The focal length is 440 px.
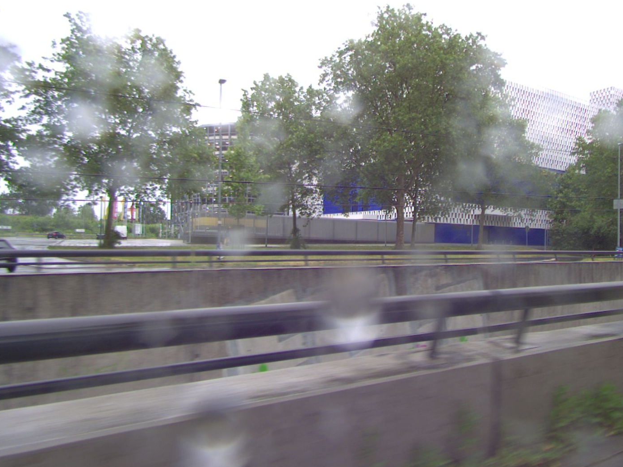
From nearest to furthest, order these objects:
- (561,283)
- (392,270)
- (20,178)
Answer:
(392,270)
(561,283)
(20,178)

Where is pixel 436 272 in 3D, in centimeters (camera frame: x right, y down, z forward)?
(371, 110, 1283)

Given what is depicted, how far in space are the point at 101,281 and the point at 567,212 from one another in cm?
6691

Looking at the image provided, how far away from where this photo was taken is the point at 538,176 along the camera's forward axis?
161ft

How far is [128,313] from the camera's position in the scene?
8970mm

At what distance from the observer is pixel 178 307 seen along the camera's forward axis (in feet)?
30.9

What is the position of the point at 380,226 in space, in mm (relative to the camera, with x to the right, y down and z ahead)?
(9580, -884, 60263)

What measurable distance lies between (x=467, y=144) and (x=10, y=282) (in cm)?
3614

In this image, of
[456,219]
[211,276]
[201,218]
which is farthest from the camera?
[456,219]

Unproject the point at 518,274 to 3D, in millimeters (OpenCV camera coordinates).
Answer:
(7032, 1354, 14578)

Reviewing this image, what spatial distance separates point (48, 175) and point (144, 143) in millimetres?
6573

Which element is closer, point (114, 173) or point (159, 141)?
point (114, 173)

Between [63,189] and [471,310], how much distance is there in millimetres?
28260

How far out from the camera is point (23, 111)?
109 ft

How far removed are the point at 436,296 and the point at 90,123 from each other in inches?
1012

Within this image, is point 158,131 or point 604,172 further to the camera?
point 604,172

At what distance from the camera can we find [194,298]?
9563 mm

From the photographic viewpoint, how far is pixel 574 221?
5684 centimetres

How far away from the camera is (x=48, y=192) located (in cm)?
2994

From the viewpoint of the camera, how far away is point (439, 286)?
42.4ft

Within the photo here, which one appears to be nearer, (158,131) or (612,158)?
(158,131)

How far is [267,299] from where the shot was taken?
408 inches

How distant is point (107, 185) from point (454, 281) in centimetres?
2999
